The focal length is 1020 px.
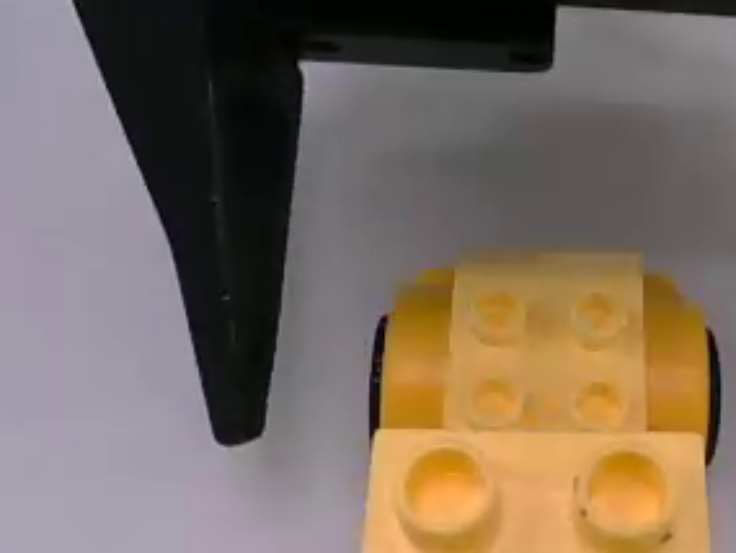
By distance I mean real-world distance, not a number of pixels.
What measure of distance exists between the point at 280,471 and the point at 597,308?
2.84 inches

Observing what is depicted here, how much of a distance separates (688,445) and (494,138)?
154 millimetres

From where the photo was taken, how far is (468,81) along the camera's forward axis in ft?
0.81

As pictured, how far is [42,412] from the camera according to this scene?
0.695 feet

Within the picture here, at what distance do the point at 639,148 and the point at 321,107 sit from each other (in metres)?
0.08

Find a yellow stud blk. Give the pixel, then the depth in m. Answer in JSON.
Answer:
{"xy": [548, 350], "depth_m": 0.162}

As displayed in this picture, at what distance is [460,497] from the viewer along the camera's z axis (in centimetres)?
9.3

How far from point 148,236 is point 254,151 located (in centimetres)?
6.9

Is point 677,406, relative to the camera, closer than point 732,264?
Yes

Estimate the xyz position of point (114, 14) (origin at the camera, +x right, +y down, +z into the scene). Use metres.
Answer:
(-0.035, -0.036, 0.150)

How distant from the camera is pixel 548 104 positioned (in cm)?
24.2

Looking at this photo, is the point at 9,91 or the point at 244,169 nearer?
the point at 244,169

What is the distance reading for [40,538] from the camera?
0.648 ft

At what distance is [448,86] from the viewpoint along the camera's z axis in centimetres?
24.8

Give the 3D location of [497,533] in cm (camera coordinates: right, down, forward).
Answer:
(1.2, 2.3, 9.1)

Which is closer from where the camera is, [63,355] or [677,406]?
[677,406]

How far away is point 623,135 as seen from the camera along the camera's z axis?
235mm

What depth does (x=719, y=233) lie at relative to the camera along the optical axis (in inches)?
8.55
